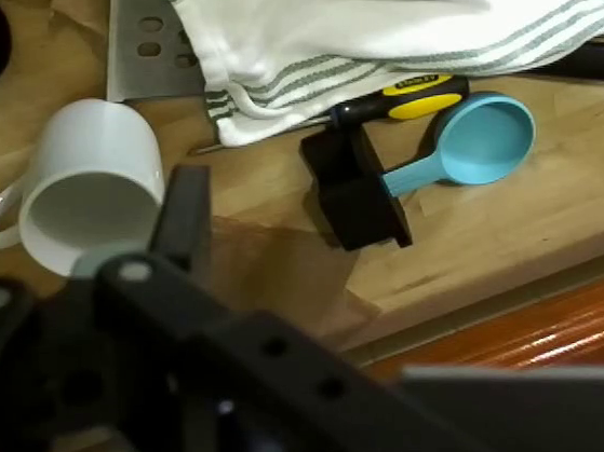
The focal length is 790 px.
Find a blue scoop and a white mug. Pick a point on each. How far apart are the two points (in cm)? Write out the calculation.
Blue scoop: pixel (483, 141), depth ≈ 57.0 cm
White mug: pixel (61, 188), depth ≈ 46.8 cm
Difference in the image plane ≈ 27.8 cm
Depth difference = 57.0 − 46.8 = 10.2 cm
Straight-line distance = √(difference in the image plane² + depth difference²) = √(27.8² + 10.2²) = 29.6 cm
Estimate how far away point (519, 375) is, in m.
0.097
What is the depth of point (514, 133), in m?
0.565
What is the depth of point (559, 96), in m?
0.579
